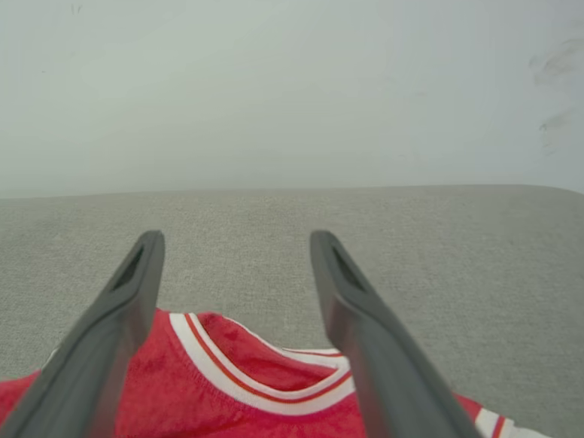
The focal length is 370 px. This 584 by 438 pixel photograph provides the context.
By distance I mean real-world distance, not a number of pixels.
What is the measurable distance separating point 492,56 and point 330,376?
55.1 centimetres

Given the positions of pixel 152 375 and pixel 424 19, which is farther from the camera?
pixel 424 19

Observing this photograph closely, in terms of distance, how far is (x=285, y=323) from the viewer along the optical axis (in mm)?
296

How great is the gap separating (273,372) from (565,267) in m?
0.289

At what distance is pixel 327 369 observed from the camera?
0.791ft

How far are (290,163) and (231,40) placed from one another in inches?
9.06

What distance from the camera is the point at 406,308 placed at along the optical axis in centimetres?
31.1

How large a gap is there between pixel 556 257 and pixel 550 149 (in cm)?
35.9

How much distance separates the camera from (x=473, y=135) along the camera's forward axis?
25.33 inches

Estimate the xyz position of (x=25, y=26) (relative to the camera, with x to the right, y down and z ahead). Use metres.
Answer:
(-0.454, -0.333, 0.556)

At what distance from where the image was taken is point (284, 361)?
237mm

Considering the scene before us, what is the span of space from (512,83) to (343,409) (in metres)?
0.574

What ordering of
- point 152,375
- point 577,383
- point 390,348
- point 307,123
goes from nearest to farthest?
point 390,348 → point 152,375 → point 577,383 → point 307,123

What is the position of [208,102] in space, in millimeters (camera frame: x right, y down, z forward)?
(-143, -203, 622)

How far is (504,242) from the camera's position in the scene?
391 millimetres

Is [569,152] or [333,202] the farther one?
[569,152]

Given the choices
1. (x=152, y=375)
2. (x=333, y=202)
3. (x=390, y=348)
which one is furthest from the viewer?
(x=333, y=202)

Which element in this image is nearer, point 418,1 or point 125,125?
point 418,1

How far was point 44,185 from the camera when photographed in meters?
0.723

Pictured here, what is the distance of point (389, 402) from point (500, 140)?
682 mm

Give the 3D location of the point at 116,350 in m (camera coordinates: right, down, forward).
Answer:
(-0.035, 0.026, 0.068)

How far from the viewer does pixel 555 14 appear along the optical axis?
0.550 meters

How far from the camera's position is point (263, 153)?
66.8 centimetres
